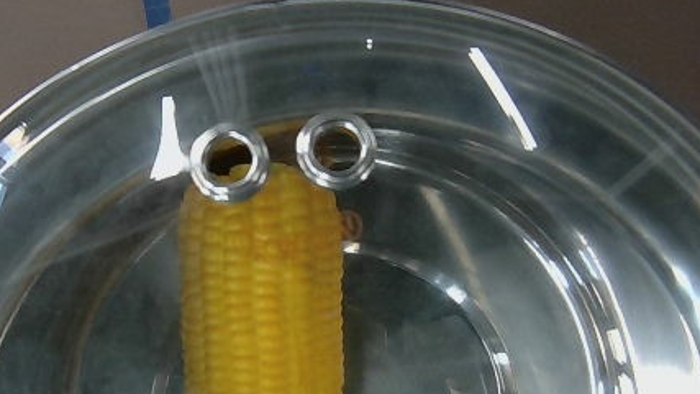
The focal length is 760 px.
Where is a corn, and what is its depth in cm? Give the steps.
Pixel: (259, 256)
Edges: (182, 326), (341, 321)
Apparent size = sqrt((341 - 182)^2 + (326 - 321)^2) = 159 px
Physical size ≈ 4.8 cm
Depth = focal length * physical size / apparent size = 760 * 4.8 / 159 = 22.9 cm
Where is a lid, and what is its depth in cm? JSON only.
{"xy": [530, 273], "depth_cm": 25.4}
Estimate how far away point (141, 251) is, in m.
0.235
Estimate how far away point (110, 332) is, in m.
0.250
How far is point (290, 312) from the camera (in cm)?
21.9
